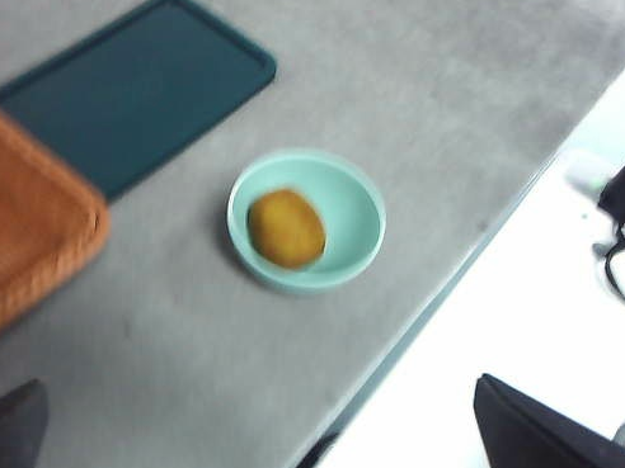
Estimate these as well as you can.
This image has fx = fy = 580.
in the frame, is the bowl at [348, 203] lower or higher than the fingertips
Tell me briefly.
In the frame, the bowl at [348, 203] appears higher than the fingertips.
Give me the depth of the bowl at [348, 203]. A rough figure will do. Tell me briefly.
The bowl appears at a camera distance of 19in.
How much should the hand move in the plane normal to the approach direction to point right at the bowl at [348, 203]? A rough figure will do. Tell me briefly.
Go 3in right and 2in down.
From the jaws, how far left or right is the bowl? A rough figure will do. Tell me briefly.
Measured left/right from the fingertips, the bowl sits 3in right.
